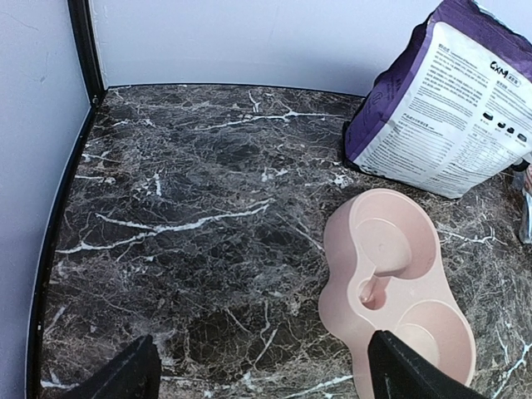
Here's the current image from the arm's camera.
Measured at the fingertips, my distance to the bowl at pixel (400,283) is 10 inches.
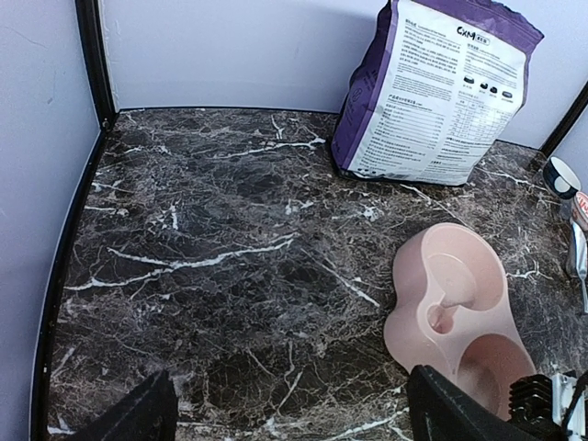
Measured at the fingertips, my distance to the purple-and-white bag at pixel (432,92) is 15 inches.
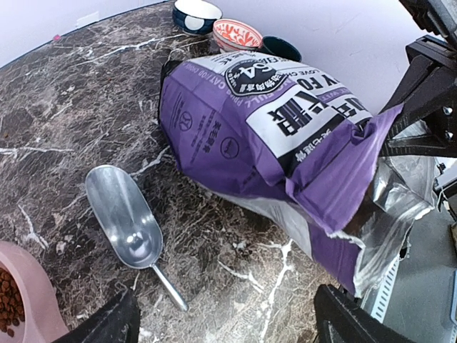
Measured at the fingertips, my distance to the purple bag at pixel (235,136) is 6 inches.
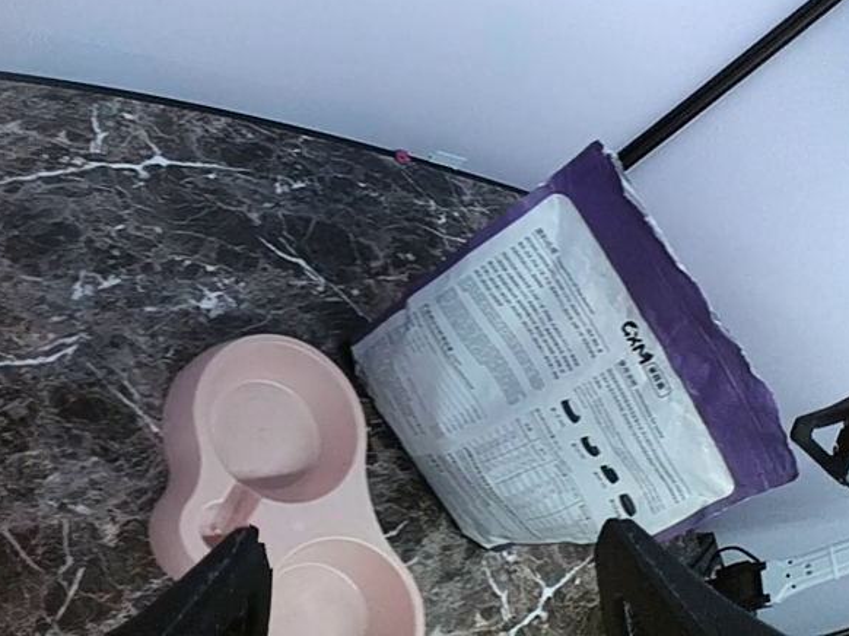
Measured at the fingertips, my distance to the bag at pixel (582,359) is 10 inches.
